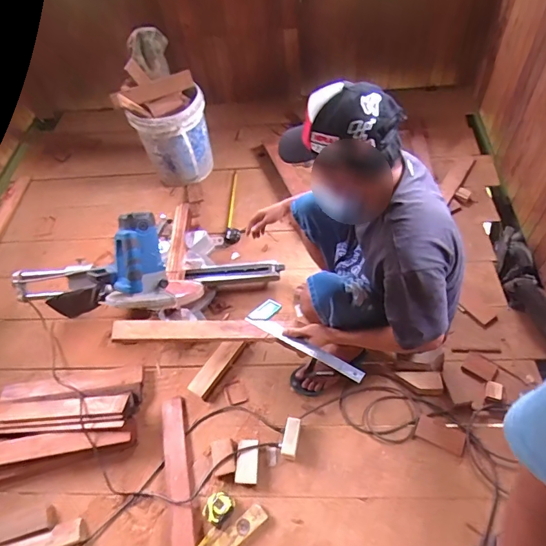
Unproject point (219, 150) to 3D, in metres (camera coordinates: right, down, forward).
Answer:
(-0.232, -0.529, 1.875)

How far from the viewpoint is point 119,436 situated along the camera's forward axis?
4.133 feet

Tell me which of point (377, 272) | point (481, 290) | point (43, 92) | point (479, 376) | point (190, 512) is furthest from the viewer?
point (43, 92)

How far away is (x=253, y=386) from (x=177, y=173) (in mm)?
914

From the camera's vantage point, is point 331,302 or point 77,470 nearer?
point 331,302

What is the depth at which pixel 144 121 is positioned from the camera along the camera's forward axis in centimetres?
153.5

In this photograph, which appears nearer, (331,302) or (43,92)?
(331,302)

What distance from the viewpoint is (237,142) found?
1910 millimetres

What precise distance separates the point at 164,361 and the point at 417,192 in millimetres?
973

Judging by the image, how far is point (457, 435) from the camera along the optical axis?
1.24 meters

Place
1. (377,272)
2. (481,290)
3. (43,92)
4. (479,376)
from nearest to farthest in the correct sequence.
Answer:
(377,272) < (479,376) < (481,290) < (43,92)

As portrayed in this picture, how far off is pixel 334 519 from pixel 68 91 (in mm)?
2033

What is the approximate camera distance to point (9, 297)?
159.9 cm

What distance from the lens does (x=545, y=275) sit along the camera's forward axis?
1459 mm

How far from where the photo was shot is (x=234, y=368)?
4.636 ft

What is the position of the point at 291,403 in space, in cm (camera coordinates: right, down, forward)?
(5.7, 40.3, 134.5)

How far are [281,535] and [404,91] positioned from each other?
1.90m

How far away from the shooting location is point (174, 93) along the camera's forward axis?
1562 mm

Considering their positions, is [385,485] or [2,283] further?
[2,283]

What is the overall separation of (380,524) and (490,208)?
1.23 m

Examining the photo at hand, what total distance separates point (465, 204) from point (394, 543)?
47.60 inches

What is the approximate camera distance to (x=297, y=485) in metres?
1.21

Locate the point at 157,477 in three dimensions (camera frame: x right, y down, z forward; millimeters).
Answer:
(-331, 585, 1244)
